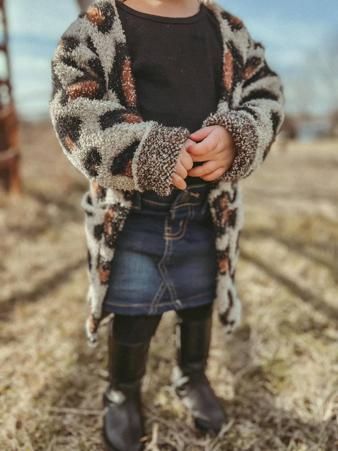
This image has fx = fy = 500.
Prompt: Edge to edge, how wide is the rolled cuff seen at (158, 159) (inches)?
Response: Around 1.9 in across.

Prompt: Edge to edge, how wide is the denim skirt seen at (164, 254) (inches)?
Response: Around 8.1 in across.

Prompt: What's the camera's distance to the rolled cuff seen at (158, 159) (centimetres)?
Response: Roughly 60.4 cm from the viewpoint.

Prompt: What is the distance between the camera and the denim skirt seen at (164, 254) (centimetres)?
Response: I'd say 71.4 cm.

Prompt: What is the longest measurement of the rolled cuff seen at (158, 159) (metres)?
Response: About 0.084 m, I think.

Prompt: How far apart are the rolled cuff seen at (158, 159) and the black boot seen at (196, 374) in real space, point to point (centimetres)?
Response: 41.5 cm or so.

